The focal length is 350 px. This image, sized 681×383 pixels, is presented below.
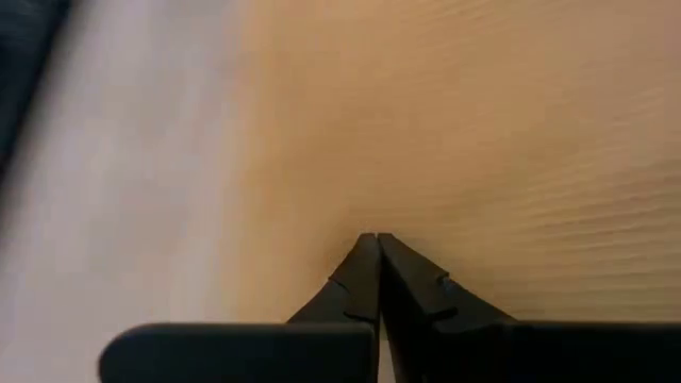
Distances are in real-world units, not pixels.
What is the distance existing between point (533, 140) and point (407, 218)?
4.6cm

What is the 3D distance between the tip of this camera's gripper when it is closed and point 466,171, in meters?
0.041

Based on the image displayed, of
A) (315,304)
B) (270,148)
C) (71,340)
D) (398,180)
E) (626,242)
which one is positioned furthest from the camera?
(71,340)

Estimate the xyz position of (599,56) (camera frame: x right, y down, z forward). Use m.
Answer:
(0.077, -0.042, 0.102)

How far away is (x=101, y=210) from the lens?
7.85 inches

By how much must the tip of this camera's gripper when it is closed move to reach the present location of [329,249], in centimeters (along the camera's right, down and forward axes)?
(-1.5, 0.1, 1.9)

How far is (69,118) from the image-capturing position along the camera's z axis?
244 mm

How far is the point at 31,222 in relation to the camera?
0.234m

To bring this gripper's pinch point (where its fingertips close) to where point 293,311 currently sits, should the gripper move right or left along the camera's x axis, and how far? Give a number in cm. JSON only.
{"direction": "left", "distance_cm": 2.9}

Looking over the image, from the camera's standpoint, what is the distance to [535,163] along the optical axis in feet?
0.341

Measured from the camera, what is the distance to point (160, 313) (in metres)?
0.159

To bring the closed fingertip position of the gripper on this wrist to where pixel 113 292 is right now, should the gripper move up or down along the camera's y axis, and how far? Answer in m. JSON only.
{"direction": "down", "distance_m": 0.031}

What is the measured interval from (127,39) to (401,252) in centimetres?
24.8

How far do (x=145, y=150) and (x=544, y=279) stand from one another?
20.1 cm

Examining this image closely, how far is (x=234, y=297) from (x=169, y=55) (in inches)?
5.99

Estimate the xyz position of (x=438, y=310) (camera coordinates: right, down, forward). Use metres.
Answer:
(0.017, 0.020, 0.061)

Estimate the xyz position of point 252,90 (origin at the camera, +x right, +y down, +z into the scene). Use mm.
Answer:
(-43, -51, 166)

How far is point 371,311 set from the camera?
0.062 meters

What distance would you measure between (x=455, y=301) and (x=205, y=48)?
189 mm

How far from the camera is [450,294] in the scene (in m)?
0.067

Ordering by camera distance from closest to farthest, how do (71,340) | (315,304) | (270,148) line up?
(315,304), (270,148), (71,340)

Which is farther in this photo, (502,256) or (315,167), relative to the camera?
(315,167)

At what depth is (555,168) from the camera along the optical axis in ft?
0.332

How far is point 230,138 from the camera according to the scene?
0.165 metres

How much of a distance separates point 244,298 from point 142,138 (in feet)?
0.398

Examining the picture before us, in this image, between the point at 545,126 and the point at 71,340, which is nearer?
the point at 545,126
